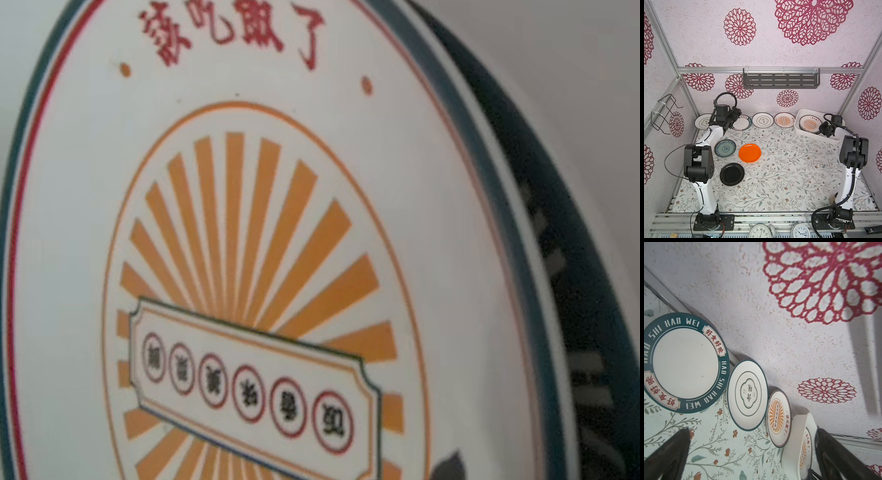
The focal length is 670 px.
Say which is more distant from the camera: the dark green-rimmed plate located at column 605, row 336 or the orange sunburst plate located at column 249, row 314. The farther one is the orange sunburst plate.
Camera distance of the point at column 151, row 288? Estimated at 17.9 cm.
Give the depth of the point at column 419, row 167 relative to the camera. The depth is 10.8 cm.
As seen in the photo, which lies farther from the camera: the point at column 184, row 237 or the point at column 453, row 247? My answer is the point at column 184, row 237.
I'm trying to figure out if the point at column 224, row 416 or the point at column 379, row 162 is closer to the camera. Which? The point at column 379, row 162.
dist the dark green-rimmed plate located at column 605, row 336 to the orange sunburst plate located at column 249, row 314? approx 8.3 cm
